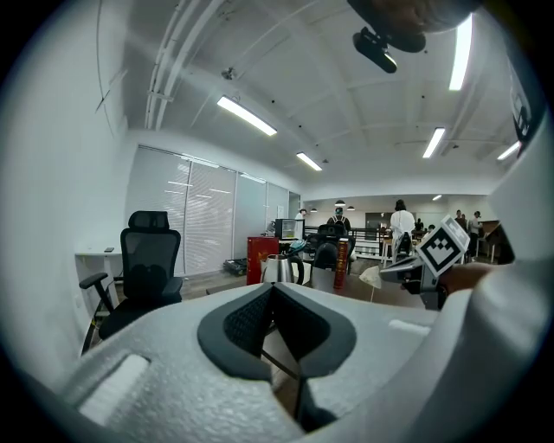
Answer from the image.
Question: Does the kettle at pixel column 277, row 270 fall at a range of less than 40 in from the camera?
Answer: Yes.

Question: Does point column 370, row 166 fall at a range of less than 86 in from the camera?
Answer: No.

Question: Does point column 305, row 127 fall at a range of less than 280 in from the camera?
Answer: Yes.

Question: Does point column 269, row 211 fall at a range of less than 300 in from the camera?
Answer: Yes.

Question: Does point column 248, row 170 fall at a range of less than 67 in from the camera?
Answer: No.

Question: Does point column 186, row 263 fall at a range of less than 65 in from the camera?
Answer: No.

